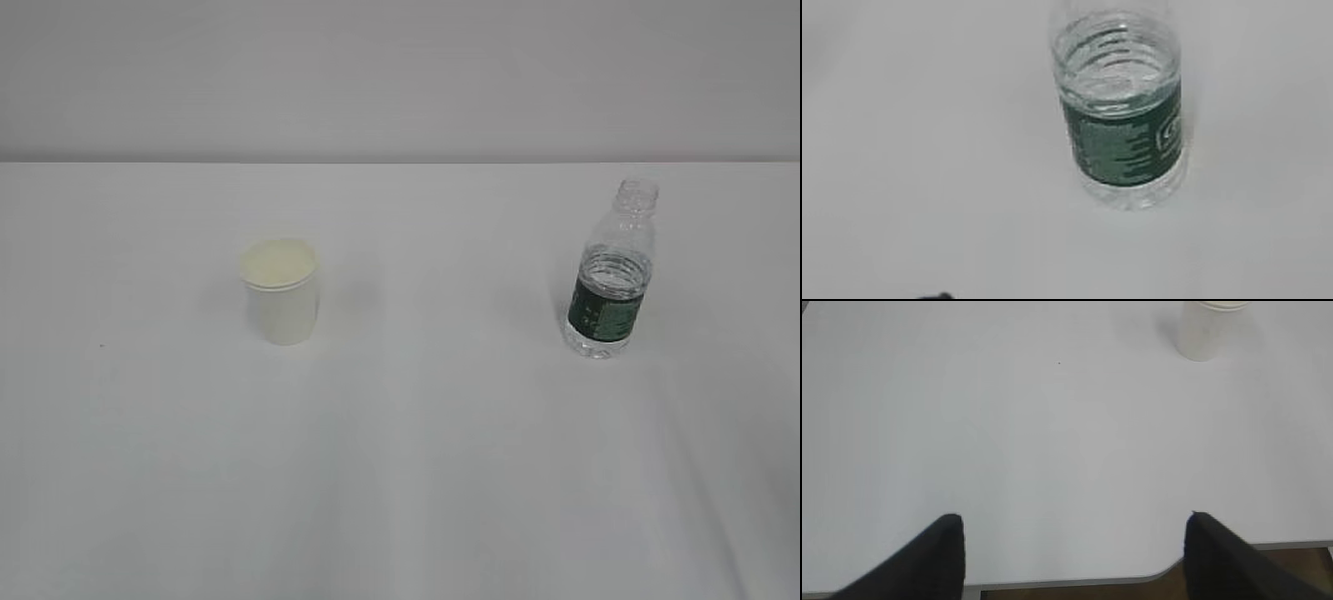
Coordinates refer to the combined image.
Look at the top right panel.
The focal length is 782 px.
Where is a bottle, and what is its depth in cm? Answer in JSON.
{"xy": [1117, 56], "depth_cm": 34.6}
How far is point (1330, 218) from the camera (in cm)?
41.0
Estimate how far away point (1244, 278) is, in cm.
38.9
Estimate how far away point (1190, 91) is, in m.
0.472
